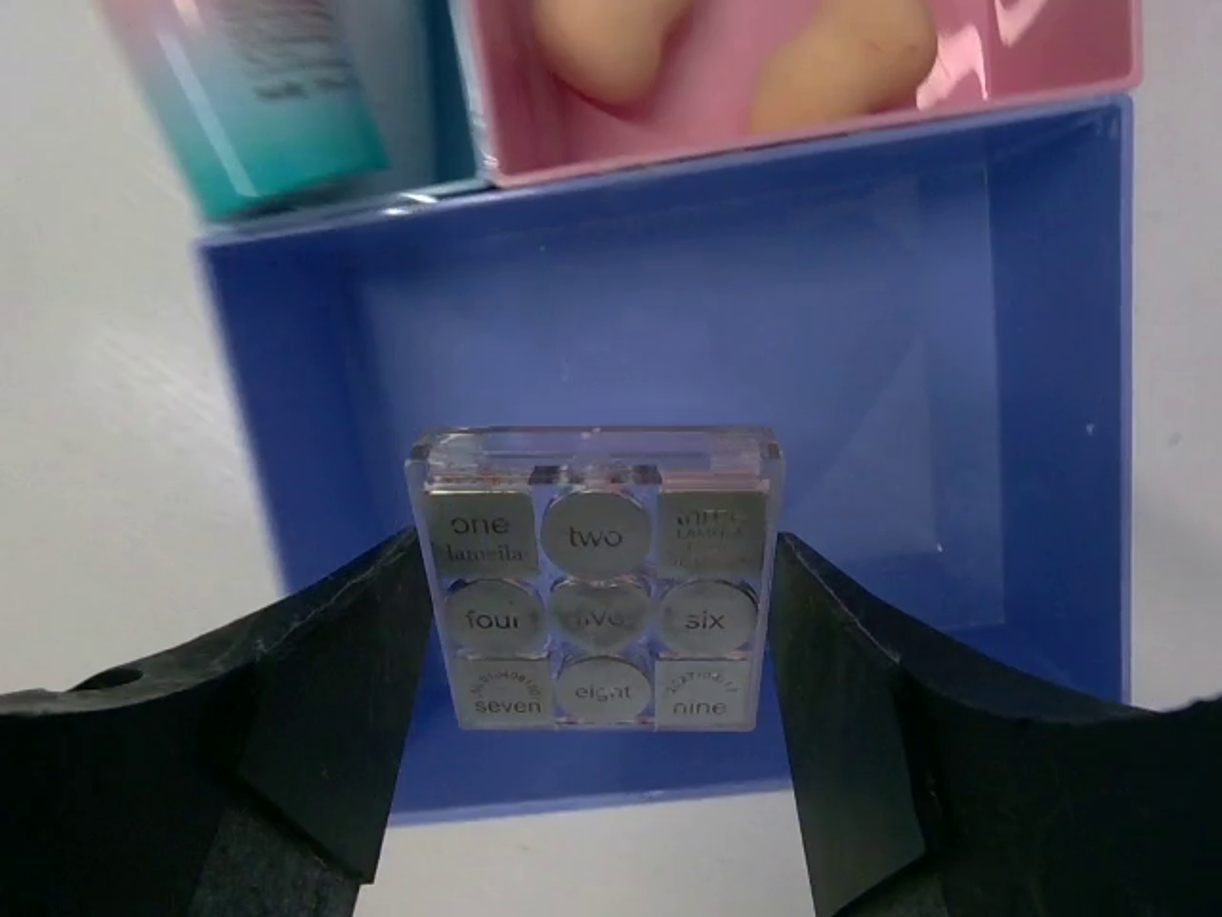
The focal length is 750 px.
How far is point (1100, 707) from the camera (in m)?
0.07
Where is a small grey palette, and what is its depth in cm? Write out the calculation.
Location: (600, 554)
Endpoints: (430, 577), (770, 577)
Size in pixels = 770 − 430 = 340 px
Actual size ≈ 6.3 cm
Depth = focal length × actual size / size in pixels = 750 × 6.3 / 340 = 13.9 cm
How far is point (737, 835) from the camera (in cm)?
29.2
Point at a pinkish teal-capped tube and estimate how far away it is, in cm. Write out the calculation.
Location: (249, 81)
Endpoints: (155, 113), (345, 48)
Size in pixels = √((345 − 155)² + (113 − 48)²) = 201 px
Actual size ≈ 4.2 cm
Depth = focal length × actual size / size in pixels = 750 × 4.2 / 201 = 15.7 cm
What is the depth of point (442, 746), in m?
0.24
